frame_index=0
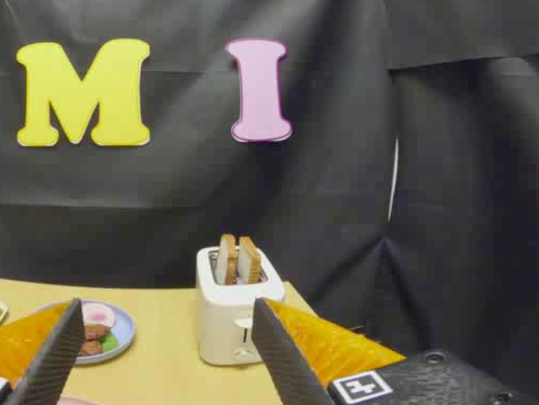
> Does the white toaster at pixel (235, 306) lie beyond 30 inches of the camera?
nope
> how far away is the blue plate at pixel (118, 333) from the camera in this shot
About 21.1 inches.
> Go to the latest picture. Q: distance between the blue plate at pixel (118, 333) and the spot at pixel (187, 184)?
I'd say 17.6 inches.
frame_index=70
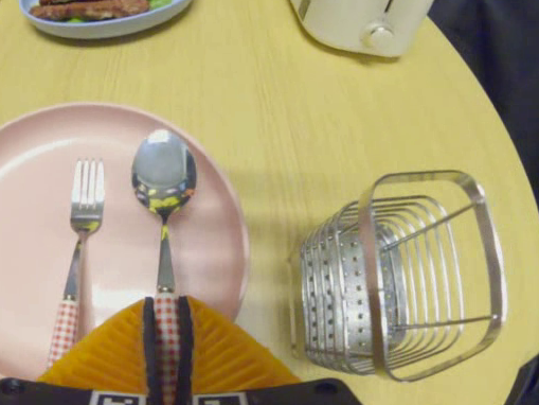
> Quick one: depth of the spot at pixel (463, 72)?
That's 15.4 inches.
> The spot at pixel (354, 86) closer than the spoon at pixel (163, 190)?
nope
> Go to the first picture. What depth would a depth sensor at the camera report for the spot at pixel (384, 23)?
Estimated at 34.7 inches.
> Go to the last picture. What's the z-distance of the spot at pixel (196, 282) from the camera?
About 7.6 inches from the camera.
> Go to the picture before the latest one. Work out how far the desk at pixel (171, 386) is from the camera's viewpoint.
Roughly 17.2 inches from the viewpoint.
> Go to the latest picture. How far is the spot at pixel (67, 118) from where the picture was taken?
Looks like 7.8 inches.
